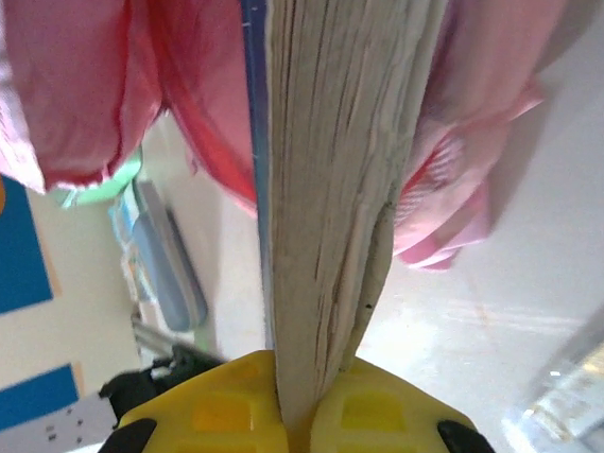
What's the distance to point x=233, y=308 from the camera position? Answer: 0.500 m.
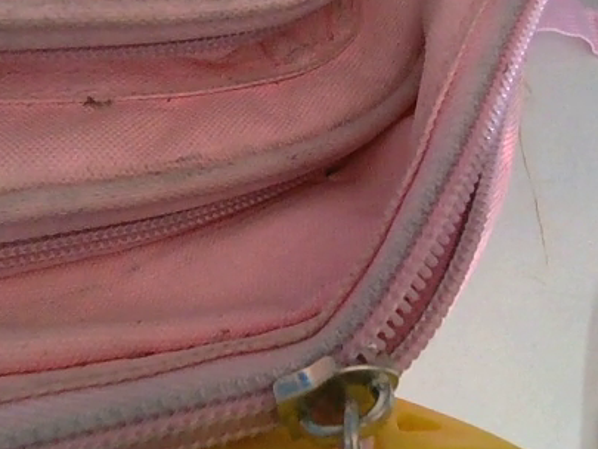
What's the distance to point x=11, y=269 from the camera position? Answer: 0.095 m.
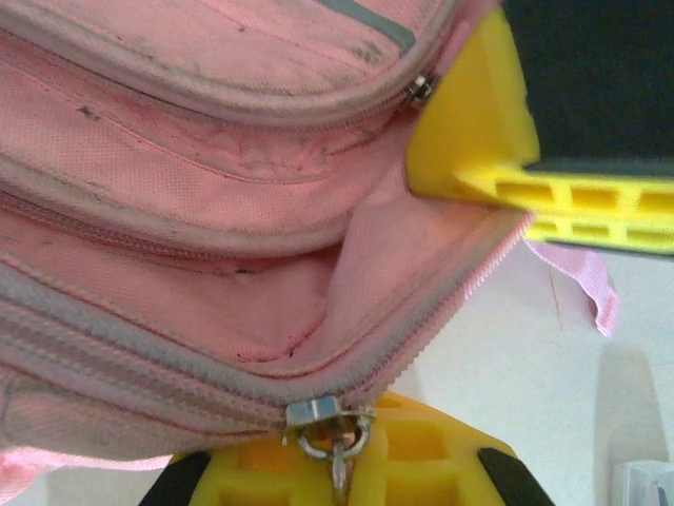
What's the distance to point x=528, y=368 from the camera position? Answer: 0.215 m.
